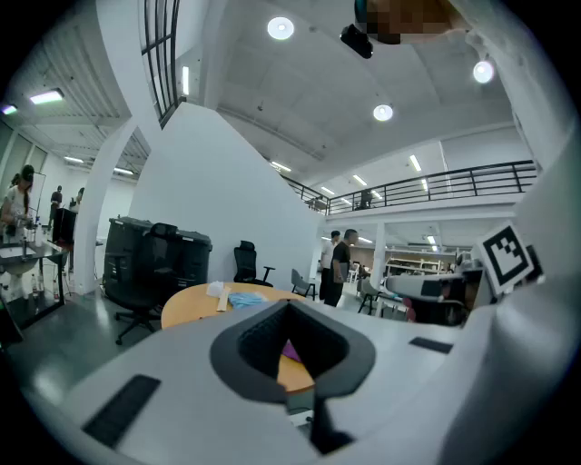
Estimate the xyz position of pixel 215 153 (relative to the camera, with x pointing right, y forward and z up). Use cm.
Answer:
(-136.1, 219.4, 147.6)

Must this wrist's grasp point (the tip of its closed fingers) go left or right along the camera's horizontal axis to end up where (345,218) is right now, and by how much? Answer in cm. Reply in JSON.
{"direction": "right", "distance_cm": 209.3}

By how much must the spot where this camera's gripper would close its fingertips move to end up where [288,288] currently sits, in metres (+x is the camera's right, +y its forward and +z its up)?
(-0.006, 2.974, -1.291)

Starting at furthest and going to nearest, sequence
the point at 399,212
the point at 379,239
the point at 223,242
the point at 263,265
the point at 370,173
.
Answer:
the point at 370,173 → the point at 379,239 → the point at 399,212 → the point at 263,265 → the point at 223,242

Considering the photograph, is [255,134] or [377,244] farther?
[255,134]

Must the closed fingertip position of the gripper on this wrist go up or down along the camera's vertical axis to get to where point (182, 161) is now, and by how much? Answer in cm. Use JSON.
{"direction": "up", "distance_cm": 128.2}

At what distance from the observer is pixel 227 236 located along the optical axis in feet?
7.709

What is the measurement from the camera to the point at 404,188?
10.949ft

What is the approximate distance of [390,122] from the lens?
3237 millimetres

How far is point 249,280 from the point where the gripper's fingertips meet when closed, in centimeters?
242.9

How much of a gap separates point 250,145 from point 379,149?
4.331m

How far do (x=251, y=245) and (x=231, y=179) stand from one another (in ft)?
4.317

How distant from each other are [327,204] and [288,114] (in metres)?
3.975

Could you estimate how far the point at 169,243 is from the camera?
4.126ft

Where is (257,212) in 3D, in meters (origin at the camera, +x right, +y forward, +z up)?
(-0.614, 2.680, 0.370)

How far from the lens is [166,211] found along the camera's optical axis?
70.43 inches

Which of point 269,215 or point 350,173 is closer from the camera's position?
point 269,215

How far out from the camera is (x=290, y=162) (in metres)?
6.843

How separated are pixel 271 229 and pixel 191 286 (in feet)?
5.974

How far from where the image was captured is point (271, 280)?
9.335 ft

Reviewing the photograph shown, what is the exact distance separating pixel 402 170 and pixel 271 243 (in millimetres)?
5982

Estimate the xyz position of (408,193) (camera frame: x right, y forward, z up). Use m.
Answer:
(3.584, 3.250, 1.124)

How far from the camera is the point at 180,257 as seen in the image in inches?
53.24

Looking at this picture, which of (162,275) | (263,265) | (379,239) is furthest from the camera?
(379,239)

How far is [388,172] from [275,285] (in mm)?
6203

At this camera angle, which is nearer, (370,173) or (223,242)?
(223,242)

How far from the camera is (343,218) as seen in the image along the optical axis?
191.36 inches
